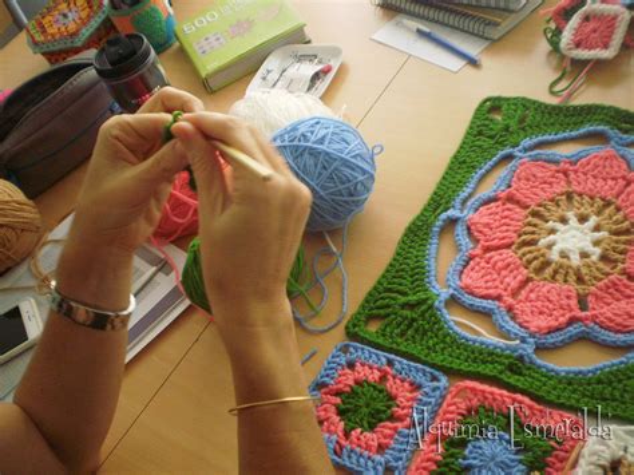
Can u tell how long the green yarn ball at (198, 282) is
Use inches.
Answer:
Looks like 4.4 inches.
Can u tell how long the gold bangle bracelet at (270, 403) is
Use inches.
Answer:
Looks like 2.7 inches.
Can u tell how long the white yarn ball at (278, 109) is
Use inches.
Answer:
Looks like 3.9 inches.
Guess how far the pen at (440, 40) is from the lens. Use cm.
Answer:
That's 89.4 centimetres.
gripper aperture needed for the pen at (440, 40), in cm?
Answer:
Somewhere near 0.9 centimetres.
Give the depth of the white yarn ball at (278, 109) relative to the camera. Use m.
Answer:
Looks like 0.792 metres.
